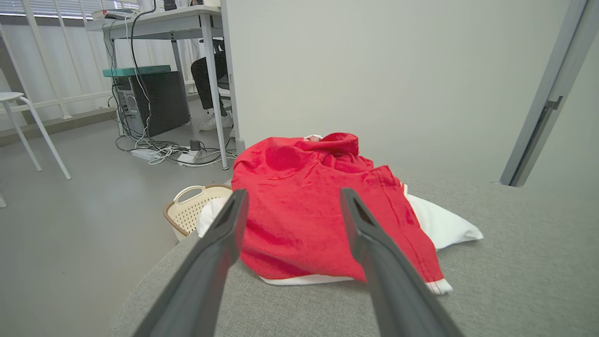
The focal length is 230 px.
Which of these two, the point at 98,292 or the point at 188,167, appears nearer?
the point at 98,292

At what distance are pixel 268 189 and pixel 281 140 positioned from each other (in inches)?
4.73

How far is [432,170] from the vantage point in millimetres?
750

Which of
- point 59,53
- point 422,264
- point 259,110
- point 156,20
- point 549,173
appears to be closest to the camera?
point 422,264

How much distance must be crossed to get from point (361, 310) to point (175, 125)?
2317 millimetres

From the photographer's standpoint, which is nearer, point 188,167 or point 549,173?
point 549,173

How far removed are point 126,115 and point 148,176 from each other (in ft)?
2.721

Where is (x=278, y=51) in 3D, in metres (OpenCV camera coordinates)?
(-0.069, -0.444, 0.796)

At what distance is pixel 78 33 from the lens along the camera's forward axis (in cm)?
201.8

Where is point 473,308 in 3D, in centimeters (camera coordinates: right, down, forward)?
(15.5, 11.5, 19.7)

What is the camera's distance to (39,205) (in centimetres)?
106.9

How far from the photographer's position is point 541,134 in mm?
594

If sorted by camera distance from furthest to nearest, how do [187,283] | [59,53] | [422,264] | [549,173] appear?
[59,53], [549,173], [422,264], [187,283]

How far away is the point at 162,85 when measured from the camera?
6.154 feet

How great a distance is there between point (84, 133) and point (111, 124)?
28.0 cm

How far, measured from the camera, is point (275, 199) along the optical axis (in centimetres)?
27.7

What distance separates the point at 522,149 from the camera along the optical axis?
2.059 ft

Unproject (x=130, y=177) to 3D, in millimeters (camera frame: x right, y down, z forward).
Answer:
(-970, -10, 1311)

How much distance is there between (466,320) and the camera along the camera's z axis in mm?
189

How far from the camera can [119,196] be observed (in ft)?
3.736

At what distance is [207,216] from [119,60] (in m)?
2.147

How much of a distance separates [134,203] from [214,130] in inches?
43.79

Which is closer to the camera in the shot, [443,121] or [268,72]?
[443,121]
